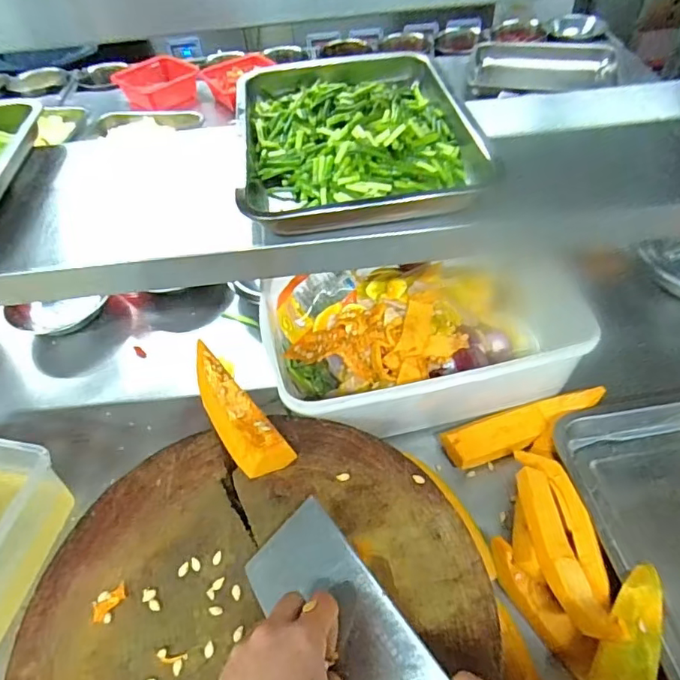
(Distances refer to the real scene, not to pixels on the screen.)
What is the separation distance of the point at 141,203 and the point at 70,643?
672 millimetres

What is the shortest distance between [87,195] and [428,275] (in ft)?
1.89

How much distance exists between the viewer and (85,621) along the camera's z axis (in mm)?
457

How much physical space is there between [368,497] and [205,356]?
0.804 ft

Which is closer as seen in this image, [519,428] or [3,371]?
[519,428]

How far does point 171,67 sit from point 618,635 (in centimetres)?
165.4

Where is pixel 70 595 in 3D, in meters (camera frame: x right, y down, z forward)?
(-0.240, 0.228, 0.472)

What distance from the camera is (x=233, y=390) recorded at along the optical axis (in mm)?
587

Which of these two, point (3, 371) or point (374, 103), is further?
point (3, 371)

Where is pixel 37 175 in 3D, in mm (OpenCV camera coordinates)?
(-395, -215, 692)

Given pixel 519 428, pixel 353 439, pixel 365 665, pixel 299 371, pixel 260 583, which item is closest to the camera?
pixel 365 665

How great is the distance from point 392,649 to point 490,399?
36.4 centimetres

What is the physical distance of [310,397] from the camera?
72.4cm

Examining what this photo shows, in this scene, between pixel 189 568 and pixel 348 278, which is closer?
pixel 189 568

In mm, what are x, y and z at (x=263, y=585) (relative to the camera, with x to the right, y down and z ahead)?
(-64, 207, 445)

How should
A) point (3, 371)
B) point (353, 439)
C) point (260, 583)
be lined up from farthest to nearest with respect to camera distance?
point (3, 371), point (353, 439), point (260, 583)

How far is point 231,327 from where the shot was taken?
83.4 centimetres

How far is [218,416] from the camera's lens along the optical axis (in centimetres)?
56.8

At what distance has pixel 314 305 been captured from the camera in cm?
74.0

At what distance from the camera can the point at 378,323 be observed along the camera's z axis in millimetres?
676

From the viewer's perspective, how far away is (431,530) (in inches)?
19.16

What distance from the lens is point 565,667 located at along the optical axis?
49.3cm

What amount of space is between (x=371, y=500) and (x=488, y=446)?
0.601ft
